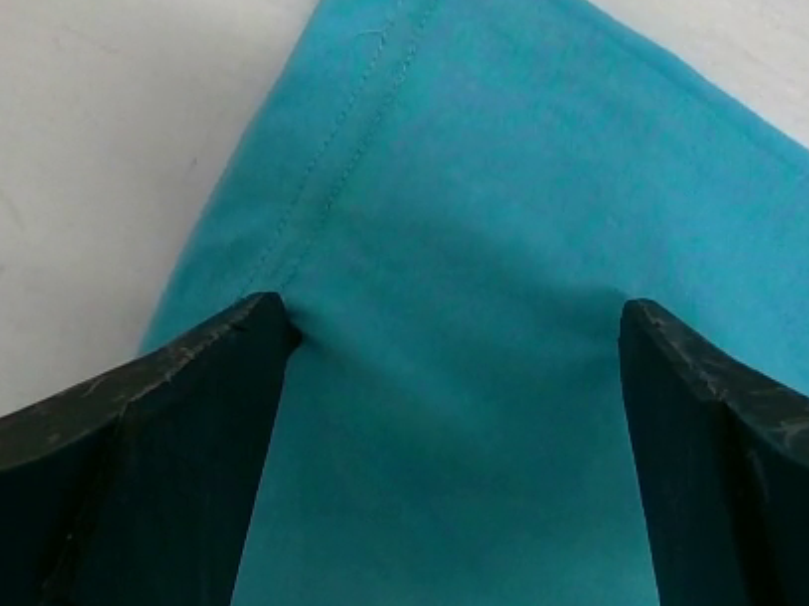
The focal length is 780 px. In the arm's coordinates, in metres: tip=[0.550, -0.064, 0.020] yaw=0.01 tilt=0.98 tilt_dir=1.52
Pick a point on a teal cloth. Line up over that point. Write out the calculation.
Teal cloth: pixel (474, 165)
Spot straight below the gripper: (448, 315)
Offset right in the picture ≈ 0.004 m
Offset up in the picture ≈ 0.029 m
Picture right, in the arm's axes = (cos(yaw), sin(yaw)) = (cos(0.01), sin(0.01)) = (1.000, 0.010)
Picture up, in the arm's axes = (-sin(yaw), cos(yaw)) = (-0.010, 1.000)
Move = offset right * picture right + offset up * picture up = 0.004 * (1.000, 0.010) + 0.029 * (-0.010, 1.000) = (0.004, 0.029) m
Goal = tip + move = (0.550, -0.064) + (0.004, 0.029) = (0.554, -0.035) m
Distance to move = sqrt(0.004^2 + 0.029^2) = 0.029 m
Already lined up (within 0.02 m)? 0.029 >= 0.02, so no
